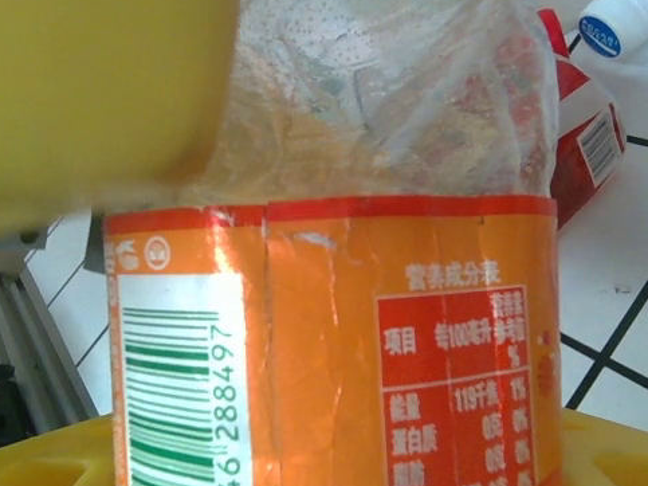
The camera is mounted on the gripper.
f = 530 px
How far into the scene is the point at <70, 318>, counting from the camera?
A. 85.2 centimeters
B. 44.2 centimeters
B
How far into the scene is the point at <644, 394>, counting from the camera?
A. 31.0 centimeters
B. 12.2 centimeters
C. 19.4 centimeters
C
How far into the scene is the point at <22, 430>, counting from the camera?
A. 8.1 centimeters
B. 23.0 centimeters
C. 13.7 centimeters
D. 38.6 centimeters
D
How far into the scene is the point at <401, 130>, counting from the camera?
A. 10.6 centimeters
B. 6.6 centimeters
B
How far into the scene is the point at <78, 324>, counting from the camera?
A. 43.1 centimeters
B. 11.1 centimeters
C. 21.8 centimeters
A
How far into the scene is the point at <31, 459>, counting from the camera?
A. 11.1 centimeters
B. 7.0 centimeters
B
